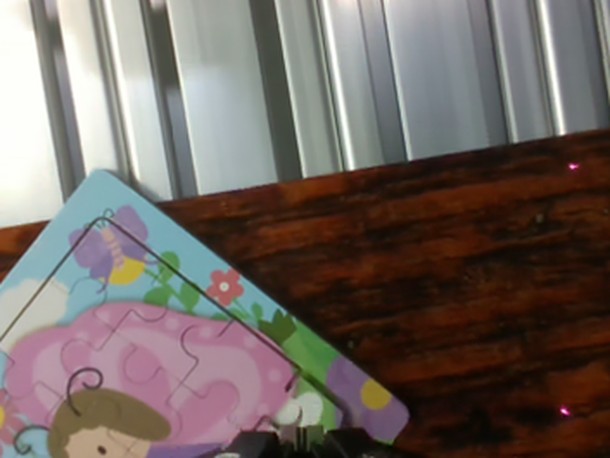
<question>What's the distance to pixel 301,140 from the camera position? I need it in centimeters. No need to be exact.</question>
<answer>29 cm</answer>
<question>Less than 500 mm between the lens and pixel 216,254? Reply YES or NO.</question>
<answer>YES</answer>
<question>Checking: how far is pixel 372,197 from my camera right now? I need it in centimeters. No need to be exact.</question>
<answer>29 cm</answer>
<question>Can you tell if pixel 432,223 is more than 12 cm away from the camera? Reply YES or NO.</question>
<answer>YES</answer>
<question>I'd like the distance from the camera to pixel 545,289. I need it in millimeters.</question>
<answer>289 mm</answer>
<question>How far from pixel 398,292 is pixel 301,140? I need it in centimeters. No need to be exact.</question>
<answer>7 cm</answer>
